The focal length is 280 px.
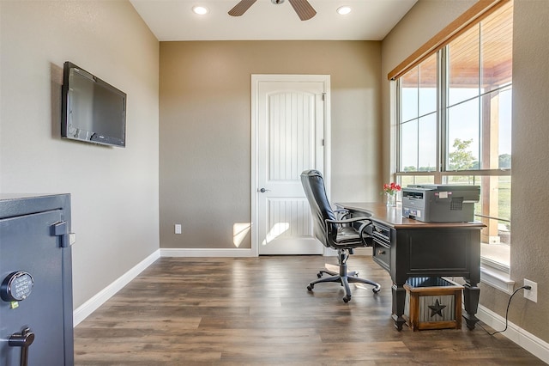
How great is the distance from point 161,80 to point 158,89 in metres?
0.14

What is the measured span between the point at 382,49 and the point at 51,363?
4.14 meters

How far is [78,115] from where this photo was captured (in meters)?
1.93

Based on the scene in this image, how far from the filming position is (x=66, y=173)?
1.89 meters

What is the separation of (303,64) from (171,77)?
5.61 ft

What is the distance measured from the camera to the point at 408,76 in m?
3.15

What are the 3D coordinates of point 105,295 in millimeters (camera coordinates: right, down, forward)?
(-1421, 951, 2338)

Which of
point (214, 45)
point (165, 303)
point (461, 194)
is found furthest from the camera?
point (214, 45)

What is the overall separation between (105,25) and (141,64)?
71cm

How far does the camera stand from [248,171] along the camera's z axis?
3.62m

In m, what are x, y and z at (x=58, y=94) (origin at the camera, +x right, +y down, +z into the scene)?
(-1.42, -0.58, 1.82)

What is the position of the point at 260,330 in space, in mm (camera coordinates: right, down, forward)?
(-97, 1012, 1906)

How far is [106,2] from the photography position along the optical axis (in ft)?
7.80

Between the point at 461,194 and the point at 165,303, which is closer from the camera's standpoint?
the point at 461,194

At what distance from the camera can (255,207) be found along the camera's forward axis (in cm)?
362

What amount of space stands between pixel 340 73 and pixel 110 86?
2.66 m

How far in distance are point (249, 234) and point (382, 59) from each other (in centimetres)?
288

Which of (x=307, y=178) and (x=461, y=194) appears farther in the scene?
(x=307, y=178)

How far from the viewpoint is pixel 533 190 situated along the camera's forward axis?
5.41 feet

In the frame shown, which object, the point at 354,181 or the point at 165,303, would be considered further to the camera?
the point at 354,181

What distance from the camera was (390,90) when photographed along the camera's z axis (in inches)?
135

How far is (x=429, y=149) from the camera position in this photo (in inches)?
109

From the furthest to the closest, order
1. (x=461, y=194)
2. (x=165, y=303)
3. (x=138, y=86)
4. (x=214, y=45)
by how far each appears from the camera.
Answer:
(x=214, y=45), (x=138, y=86), (x=165, y=303), (x=461, y=194)
